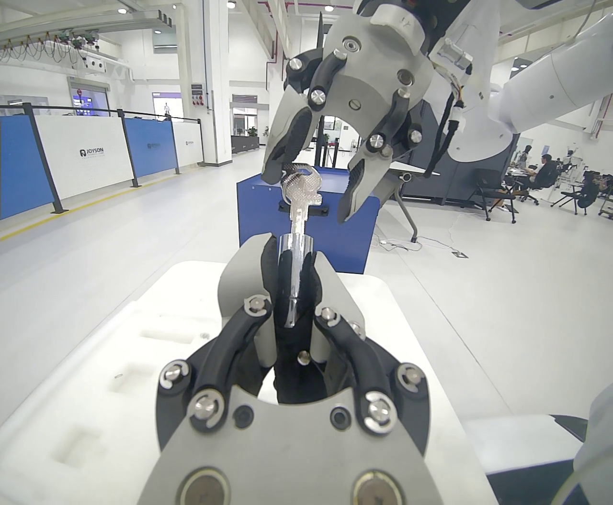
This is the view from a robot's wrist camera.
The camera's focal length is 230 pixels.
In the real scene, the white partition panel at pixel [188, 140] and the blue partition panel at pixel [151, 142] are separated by 133.7 centimeters, point to point.
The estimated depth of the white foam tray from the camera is 23.8 centimeters.
